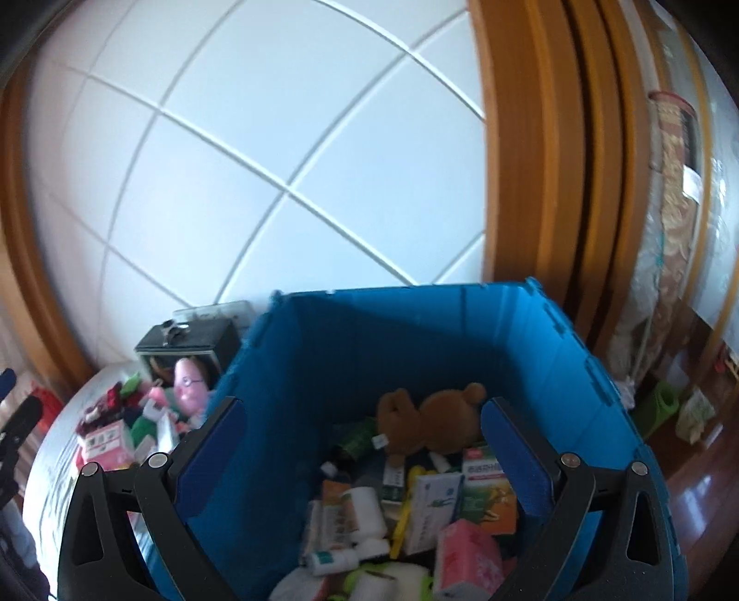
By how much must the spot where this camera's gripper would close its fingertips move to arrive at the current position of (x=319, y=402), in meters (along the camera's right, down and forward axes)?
(-0.082, 0.117, 0.356)

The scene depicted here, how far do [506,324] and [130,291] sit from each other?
96.0 centimetres

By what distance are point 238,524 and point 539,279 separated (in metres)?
0.685

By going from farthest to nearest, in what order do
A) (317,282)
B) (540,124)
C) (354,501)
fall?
(317,282)
(540,124)
(354,501)

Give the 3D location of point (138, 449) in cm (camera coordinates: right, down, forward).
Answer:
(-45.0, 26.6, 38.6)

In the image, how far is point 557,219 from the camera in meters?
0.456

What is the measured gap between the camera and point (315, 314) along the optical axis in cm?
43.3

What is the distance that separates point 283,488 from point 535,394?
0.359 m

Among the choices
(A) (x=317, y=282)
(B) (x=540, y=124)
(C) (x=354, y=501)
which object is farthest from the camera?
(A) (x=317, y=282)

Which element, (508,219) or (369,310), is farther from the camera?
(508,219)

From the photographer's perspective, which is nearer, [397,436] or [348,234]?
[397,436]

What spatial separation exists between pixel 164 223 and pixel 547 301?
80.8 cm

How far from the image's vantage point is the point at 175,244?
592 millimetres

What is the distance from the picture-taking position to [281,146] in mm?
503

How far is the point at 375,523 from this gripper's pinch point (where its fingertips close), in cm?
27.7

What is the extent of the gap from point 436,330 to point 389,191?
32.7 cm

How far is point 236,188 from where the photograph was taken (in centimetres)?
54.3

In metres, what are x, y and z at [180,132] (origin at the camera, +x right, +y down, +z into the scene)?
(-0.421, -0.419, 0.450)

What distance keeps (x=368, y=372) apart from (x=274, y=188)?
1.405 feet

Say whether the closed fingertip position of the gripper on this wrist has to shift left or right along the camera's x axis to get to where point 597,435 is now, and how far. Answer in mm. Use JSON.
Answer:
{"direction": "right", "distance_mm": 222}

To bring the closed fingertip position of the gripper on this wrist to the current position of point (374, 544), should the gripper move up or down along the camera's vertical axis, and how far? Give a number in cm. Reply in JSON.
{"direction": "down", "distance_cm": 24.5}

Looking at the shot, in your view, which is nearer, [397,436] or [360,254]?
[397,436]

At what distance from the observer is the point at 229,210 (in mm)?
566

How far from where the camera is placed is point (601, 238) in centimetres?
47.5

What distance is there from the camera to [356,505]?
308 mm

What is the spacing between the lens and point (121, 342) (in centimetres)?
73.6

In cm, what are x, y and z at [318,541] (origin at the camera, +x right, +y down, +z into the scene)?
(-6.3, 30.8, 29.7)
